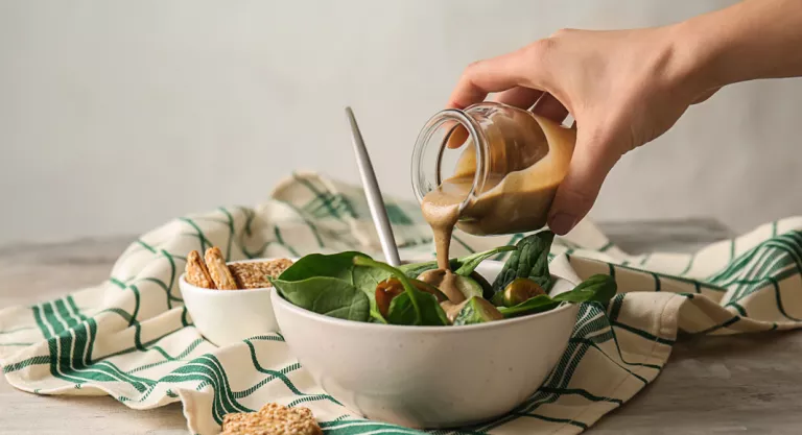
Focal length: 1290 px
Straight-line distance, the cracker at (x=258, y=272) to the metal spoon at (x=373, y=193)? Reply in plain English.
They're about 10.0 cm apart.
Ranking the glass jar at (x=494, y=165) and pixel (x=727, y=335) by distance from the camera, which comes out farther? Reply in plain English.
Pixel (x=727, y=335) is further.
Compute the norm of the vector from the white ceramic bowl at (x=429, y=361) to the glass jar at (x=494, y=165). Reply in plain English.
Best guess: 13.2 cm.
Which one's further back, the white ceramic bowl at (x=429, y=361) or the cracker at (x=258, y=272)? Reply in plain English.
The cracker, I'd say.
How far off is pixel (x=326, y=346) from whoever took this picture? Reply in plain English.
Roughly 61.8 cm from the viewpoint.
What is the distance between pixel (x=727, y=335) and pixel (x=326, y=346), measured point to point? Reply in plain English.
They're about 29.8 cm apart.
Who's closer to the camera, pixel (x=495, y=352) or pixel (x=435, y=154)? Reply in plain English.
Pixel (x=495, y=352) is nearer.
